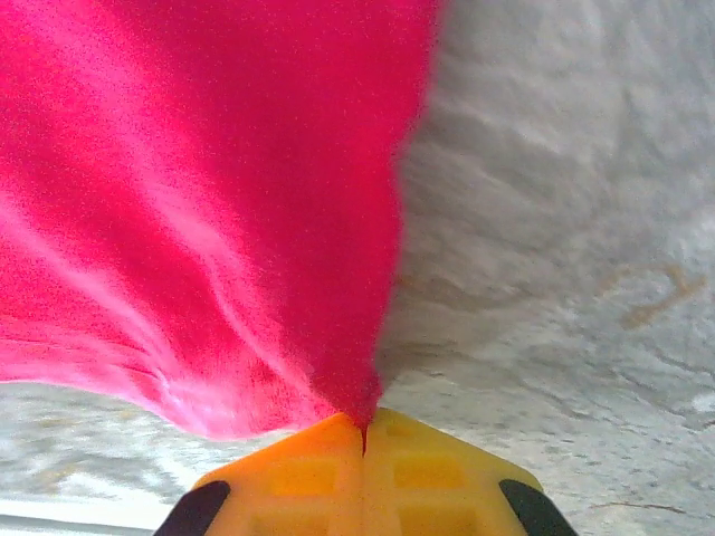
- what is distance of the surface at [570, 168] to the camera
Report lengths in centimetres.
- 6.9 centimeters from the camera.
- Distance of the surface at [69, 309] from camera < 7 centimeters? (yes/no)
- no
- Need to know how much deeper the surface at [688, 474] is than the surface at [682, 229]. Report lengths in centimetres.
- It's 2.5 centimeters farther away.
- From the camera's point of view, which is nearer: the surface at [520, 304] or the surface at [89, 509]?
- It's the surface at [520, 304].
